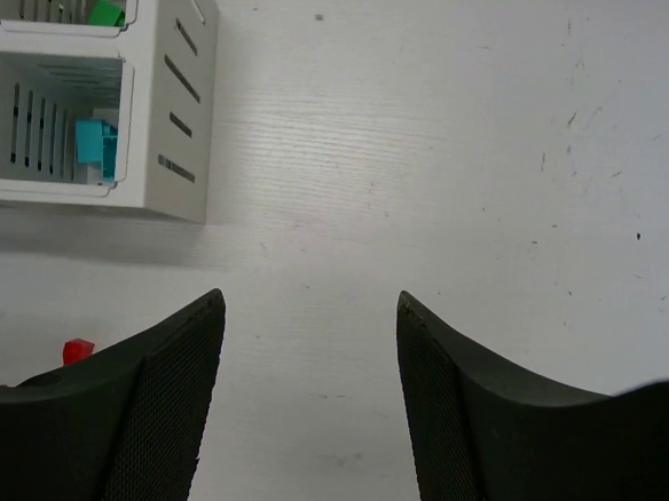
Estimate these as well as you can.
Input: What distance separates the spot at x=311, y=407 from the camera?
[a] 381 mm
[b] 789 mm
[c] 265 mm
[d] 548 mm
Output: a
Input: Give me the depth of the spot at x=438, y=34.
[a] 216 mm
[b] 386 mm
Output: b
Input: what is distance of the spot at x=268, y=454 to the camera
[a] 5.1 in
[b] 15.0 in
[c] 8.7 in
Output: b
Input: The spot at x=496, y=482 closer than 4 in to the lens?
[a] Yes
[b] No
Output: a
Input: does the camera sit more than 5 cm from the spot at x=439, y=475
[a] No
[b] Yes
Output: b
